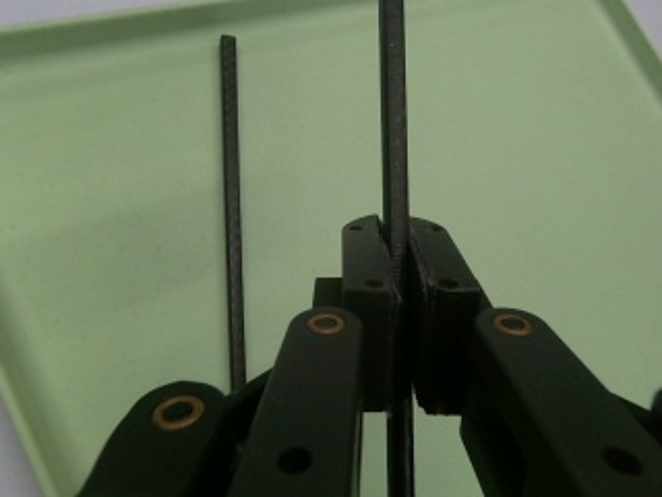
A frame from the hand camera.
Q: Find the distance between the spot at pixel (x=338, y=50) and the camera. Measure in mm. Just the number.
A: 206
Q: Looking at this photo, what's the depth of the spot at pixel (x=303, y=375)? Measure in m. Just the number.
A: 0.062
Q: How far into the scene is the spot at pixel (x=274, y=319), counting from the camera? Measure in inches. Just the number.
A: 6.3
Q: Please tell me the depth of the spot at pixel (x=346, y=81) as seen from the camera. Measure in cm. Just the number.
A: 20.2
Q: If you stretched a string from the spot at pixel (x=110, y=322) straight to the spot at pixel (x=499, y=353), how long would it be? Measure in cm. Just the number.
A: 12.1
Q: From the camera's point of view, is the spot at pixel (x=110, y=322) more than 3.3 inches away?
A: yes
